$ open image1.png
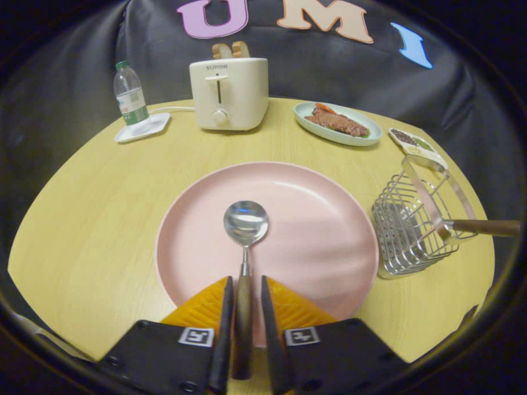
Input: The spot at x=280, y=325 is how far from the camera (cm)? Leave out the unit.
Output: 7.4
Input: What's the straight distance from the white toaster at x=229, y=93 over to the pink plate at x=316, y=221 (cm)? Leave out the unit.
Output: 26.4
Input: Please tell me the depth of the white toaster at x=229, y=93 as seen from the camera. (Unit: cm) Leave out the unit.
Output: 26.8
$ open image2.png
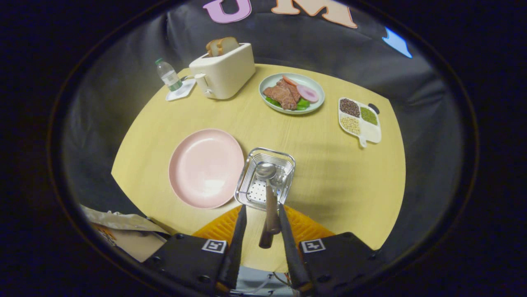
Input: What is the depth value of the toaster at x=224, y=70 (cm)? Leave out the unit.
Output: 27.9
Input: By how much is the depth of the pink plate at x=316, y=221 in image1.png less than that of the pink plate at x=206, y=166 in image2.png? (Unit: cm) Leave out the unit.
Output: 10.7
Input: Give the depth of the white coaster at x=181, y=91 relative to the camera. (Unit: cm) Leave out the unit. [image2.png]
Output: 42.7
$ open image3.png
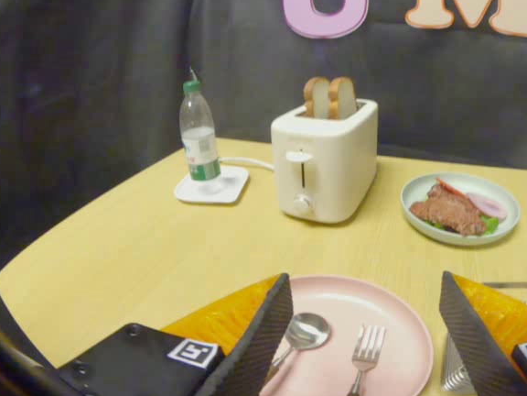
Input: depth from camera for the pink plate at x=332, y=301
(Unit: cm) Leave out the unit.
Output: 32.0
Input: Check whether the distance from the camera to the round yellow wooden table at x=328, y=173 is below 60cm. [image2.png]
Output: Yes.
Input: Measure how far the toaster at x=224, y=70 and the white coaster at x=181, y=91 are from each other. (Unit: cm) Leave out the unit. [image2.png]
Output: 29.3
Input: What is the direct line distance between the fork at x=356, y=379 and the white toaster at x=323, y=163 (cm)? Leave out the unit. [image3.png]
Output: 30.6
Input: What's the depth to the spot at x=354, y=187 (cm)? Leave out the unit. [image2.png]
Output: 26.1
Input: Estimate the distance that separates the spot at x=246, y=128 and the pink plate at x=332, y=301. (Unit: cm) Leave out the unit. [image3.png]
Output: 74.7
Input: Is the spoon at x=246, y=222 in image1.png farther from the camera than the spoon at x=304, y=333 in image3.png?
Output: No.
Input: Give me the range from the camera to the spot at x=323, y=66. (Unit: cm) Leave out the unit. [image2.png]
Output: 44.8
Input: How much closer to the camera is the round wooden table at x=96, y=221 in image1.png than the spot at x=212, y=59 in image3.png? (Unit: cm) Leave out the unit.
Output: 69.7
